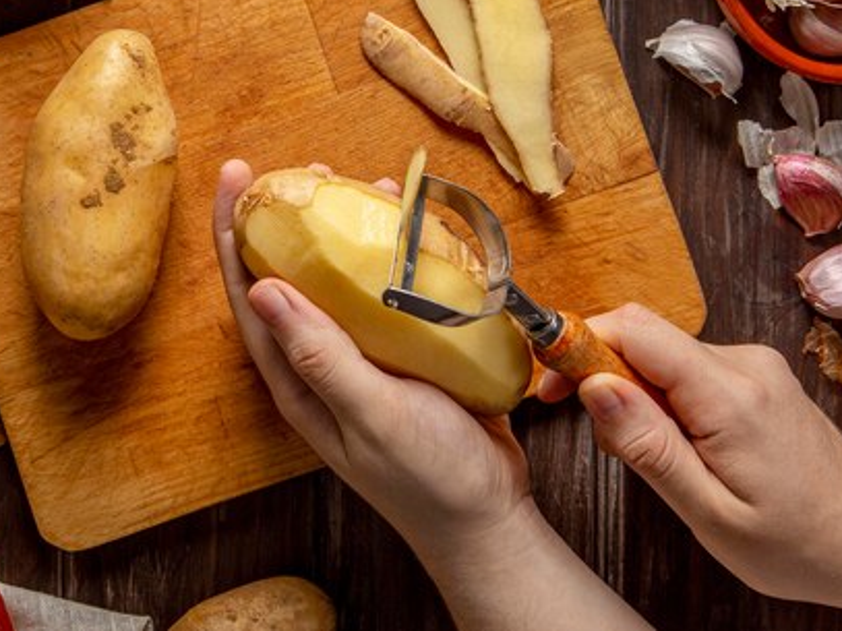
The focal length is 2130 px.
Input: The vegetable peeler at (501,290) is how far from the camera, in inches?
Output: 30.3 inches
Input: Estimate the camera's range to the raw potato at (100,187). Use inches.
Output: 33.0 inches
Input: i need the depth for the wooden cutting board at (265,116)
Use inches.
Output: 34.8 inches
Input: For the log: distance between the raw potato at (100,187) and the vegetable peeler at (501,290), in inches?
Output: 6.7 inches
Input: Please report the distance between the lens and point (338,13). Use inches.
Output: 34.9 inches
